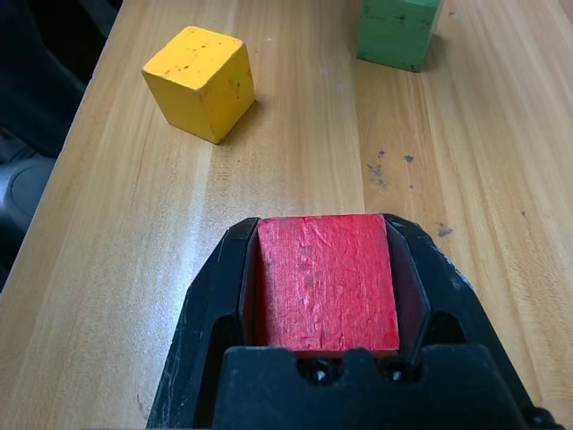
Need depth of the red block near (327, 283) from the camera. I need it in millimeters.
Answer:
About 104mm from the camera.
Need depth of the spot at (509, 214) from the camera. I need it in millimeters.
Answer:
About 164mm from the camera.
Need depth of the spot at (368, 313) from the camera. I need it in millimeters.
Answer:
About 99mm from the camera.
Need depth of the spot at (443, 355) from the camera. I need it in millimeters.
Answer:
About 62mm from the camera.
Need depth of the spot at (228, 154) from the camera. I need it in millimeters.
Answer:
About 197mm from the camera.
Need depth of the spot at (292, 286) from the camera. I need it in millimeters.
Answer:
About 105mm from the camera.
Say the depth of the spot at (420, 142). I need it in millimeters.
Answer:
Approximately 190mm.
